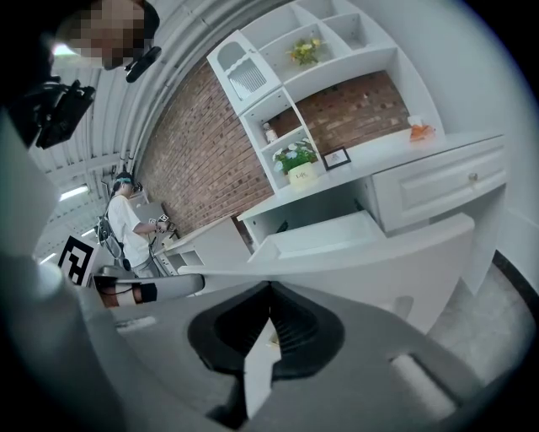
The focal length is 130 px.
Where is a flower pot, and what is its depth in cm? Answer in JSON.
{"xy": [301, 175], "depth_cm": 50.3}
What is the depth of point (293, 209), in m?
0.692
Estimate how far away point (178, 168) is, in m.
1.387
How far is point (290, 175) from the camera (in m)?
0.536
